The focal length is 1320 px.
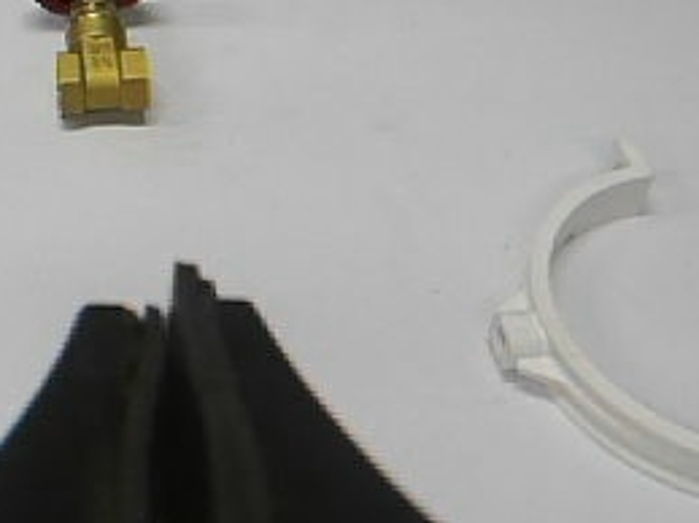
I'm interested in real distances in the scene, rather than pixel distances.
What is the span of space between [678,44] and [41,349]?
0.29 metres

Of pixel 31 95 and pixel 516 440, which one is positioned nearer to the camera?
pixel 516 440

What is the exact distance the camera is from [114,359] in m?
0.11

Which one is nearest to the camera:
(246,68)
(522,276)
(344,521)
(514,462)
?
(344,521)

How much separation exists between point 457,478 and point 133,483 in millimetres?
329

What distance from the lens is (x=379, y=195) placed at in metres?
0.48

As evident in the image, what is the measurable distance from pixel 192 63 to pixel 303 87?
4.5 centimetres

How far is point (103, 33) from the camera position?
48.3 centimetres

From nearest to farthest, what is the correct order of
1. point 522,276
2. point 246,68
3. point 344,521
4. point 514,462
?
point 344,521 < point 514,462 < point 522,276 < point 246,68

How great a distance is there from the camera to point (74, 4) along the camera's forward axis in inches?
19.83

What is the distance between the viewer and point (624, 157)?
0.49m

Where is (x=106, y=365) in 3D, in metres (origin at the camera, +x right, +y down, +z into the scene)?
(-0.019, 0.008, 0.107)

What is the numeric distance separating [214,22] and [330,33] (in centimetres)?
4.8

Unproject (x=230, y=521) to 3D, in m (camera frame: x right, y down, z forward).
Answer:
(-0.007, 0.016, 0.083)

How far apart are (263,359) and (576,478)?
31.9cm

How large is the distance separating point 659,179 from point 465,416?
0.442 feet

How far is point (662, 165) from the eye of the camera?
508mm

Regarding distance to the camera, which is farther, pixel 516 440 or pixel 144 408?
pixel 516 440

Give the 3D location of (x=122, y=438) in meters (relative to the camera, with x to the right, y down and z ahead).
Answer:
(-0.016, 0.012, 0.094)

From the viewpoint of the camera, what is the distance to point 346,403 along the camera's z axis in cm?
42.2

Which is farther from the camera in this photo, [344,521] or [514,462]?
[514,462]

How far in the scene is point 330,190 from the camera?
1.573 feet

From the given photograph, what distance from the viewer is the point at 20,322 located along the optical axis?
42.3 cm
